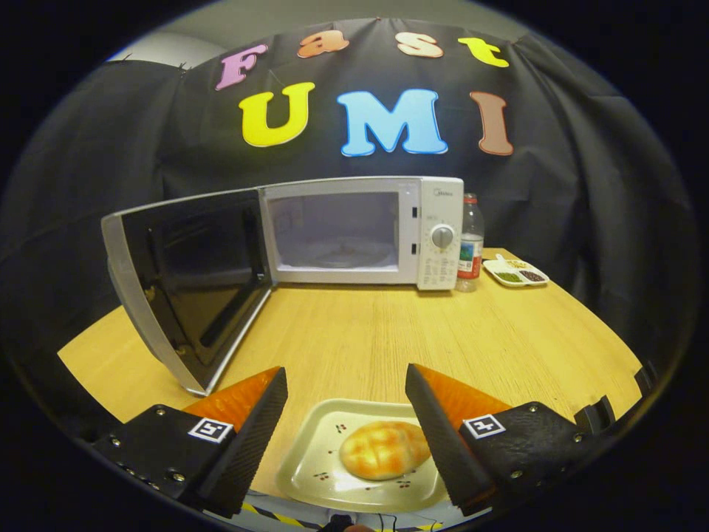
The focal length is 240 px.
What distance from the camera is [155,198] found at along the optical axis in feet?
2.50

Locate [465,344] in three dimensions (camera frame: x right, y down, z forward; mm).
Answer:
(158, 125, 299)

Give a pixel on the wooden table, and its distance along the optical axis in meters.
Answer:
(384, 332), 0.348 meters

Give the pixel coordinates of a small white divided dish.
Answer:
(515, 272)

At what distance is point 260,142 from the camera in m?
0.74

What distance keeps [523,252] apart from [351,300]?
66.3cm

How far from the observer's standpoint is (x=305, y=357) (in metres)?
0.29

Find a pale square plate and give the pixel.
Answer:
(317, 461)

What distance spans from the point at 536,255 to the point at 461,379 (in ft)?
2.32

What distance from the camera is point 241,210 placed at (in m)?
0.35

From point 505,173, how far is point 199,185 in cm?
115.3

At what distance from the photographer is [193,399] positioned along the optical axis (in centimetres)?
19.8

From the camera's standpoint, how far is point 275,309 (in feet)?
1.40

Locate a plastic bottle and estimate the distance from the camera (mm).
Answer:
(470, 243), 427 mm

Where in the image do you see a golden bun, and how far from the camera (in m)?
[382, 450], 0.126 m

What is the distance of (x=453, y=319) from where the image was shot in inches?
14.52

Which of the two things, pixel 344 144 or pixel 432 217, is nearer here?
pixel 432 217

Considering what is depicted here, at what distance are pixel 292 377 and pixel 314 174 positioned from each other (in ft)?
2.37

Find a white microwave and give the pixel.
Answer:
[360, 230]

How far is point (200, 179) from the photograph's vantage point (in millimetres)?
793

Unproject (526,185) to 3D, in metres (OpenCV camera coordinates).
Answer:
(0.583, -0.320, 0.620)

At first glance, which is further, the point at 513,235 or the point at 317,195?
the point at 513,235
